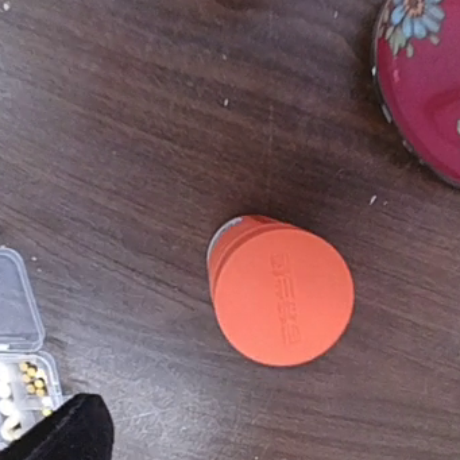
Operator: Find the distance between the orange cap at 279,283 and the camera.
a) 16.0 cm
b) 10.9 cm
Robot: a) 16.0 cm
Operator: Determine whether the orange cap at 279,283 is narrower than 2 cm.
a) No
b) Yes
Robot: a) No
